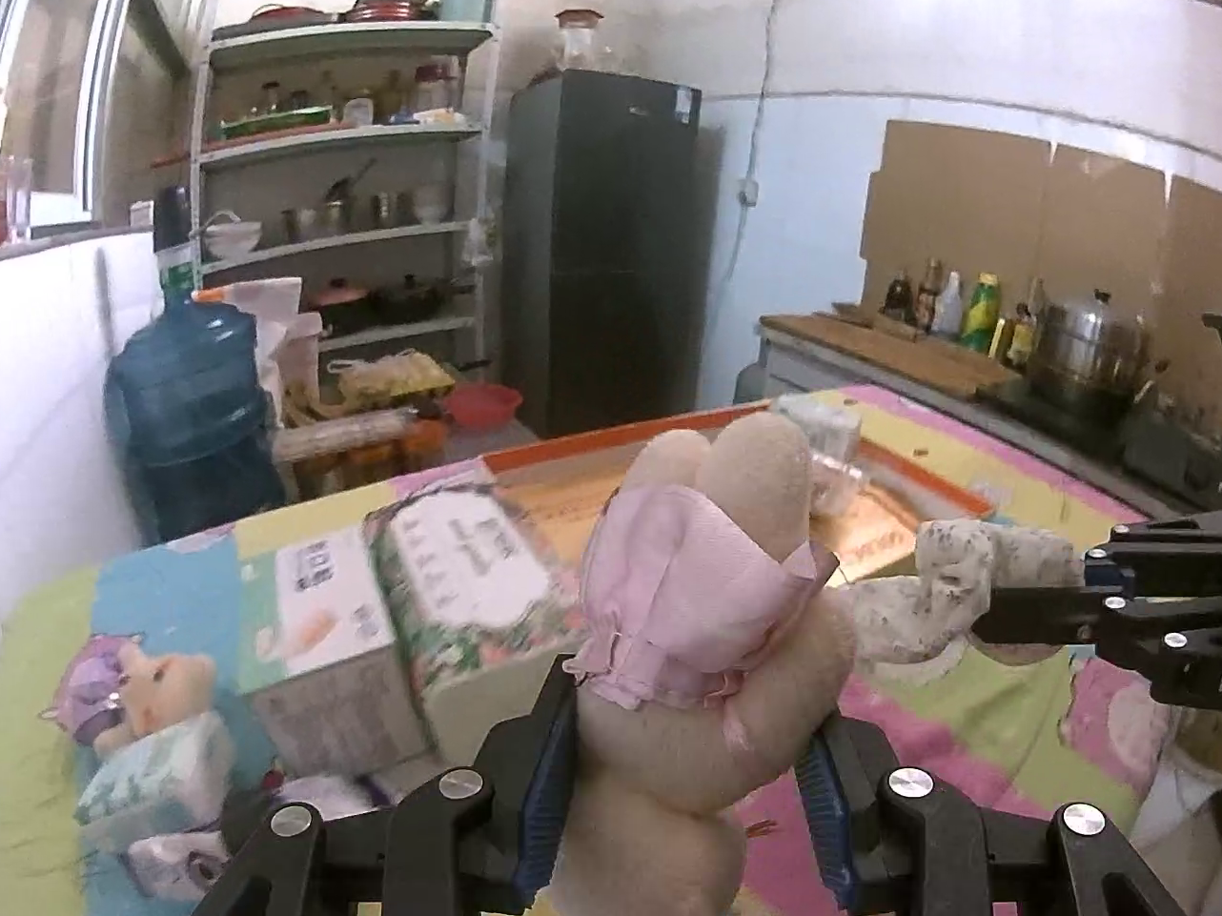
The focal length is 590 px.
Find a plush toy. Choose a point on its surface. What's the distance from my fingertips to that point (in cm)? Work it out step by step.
Where the fingertips would meet: pixel (691, 670), depth ~ 13.1 cm
Plush toy: pixel (715, 659), depth ~ 9.1 cm
Ahead = object depth - fingertip depth = 9.1 - 13.1 = -4.0 cm
Right of the fingertips ~ 0.4 cm
Down from the fingertips ~ -1.2 cm
Straight-line distance = sqrt(ahead**2 + right**2 + down**2) = sqrt((-4.0)**2 + 0.4**2 + (-1.2)**2) = 4.2 cm
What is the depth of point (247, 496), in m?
0.779
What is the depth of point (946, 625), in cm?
16.1
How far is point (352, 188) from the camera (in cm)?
162.9
